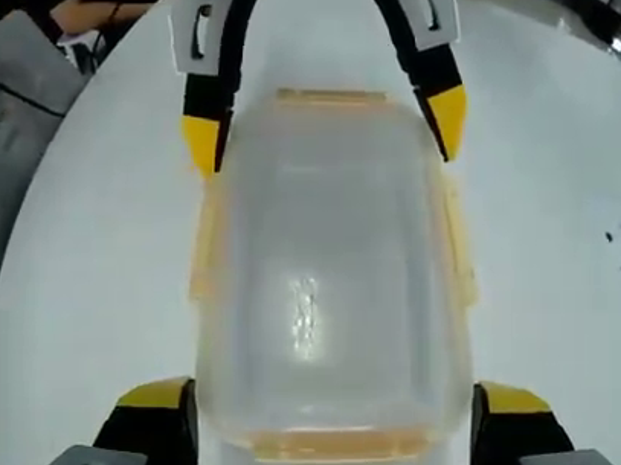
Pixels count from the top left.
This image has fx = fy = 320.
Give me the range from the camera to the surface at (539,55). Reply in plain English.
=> Relative to the camera, the surface at (539,55) sits at a depth of 34.7cm.
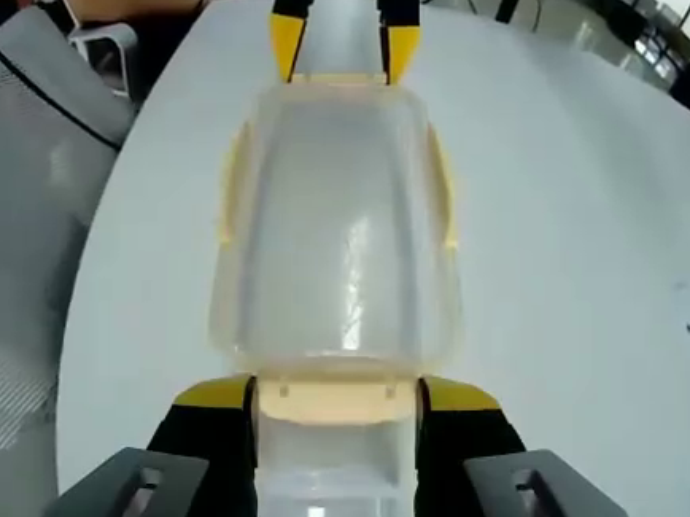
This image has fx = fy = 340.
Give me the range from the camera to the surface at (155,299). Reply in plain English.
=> Relative to the camera, the surface at (155,299) sits at a depth of 19.8cm.
